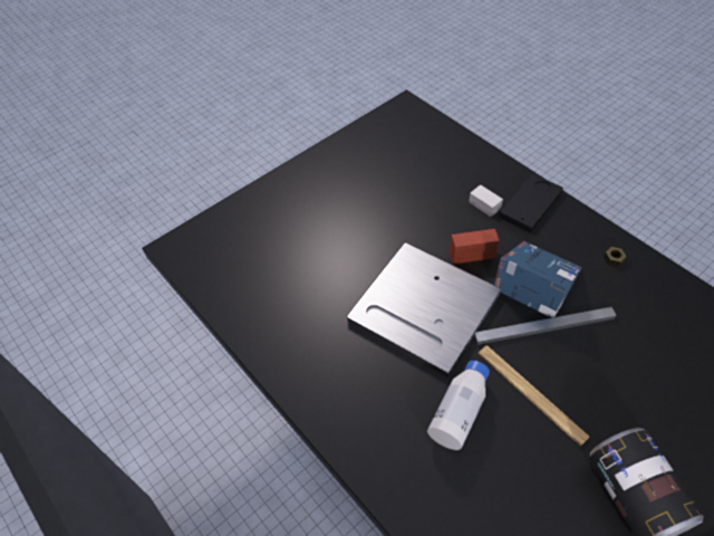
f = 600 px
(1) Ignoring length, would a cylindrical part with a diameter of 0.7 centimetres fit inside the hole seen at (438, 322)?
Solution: yes
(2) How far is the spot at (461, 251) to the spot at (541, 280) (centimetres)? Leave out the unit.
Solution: 13.4
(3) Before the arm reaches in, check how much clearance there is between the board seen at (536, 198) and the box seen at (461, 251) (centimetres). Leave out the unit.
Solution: 6.1
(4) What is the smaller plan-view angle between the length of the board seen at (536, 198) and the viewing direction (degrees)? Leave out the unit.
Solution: 40
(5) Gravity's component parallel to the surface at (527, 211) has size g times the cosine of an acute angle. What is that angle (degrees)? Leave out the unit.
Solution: 90
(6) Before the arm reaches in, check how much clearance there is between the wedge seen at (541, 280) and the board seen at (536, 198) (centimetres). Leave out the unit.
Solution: 2.1
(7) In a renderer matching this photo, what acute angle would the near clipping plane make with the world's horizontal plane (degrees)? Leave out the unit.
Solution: 37
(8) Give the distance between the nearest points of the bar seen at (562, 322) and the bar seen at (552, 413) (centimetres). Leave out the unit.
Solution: 0.7
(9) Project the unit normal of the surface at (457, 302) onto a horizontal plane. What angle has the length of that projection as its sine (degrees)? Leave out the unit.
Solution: 0
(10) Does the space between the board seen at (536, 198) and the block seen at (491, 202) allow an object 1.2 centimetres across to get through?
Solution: no
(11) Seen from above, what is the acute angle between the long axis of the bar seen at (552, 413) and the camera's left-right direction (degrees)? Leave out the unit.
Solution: 50
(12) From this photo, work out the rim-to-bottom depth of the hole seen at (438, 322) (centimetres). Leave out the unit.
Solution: 0.3
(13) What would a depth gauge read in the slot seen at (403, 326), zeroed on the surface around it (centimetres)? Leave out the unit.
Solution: 0.6
